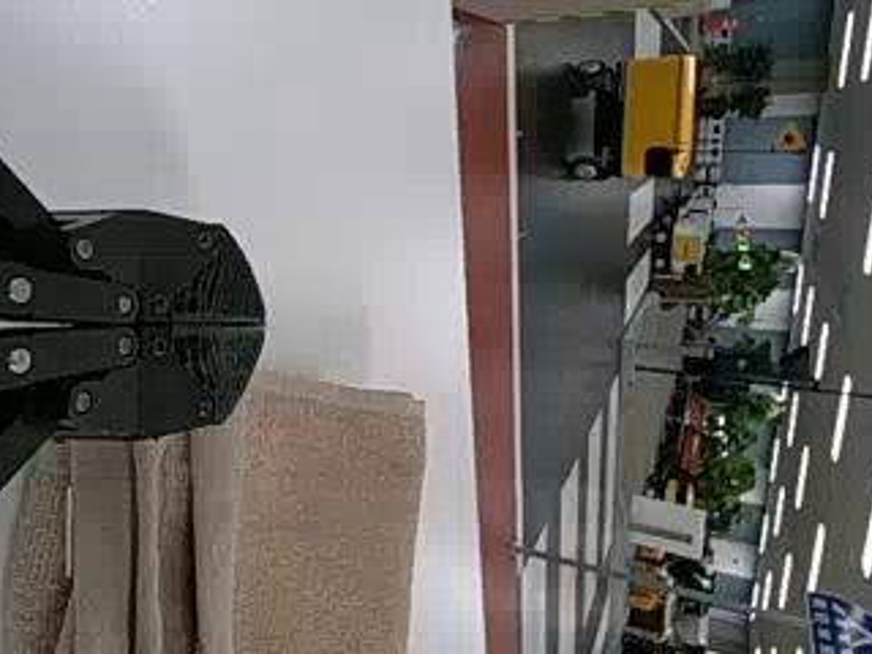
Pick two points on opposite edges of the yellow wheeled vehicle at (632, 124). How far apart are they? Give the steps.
Physical span: about 70.4 cm
Edges: (632, 61), (632, 175)
Span in the image = 175 - 61 = 114 px
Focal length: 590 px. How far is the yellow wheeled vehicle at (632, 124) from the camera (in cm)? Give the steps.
Distance = focal length * physical span / span in the image = 590 * 70.4 / 114 = 364.4 cm
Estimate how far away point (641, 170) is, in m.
3.810
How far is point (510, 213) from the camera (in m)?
3.083
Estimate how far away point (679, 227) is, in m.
8.601
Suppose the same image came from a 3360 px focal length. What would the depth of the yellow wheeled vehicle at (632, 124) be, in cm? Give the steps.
Distance = focal length * physical span / span in the image = 3360 * 70.4 / 114 = 2074.9 cm
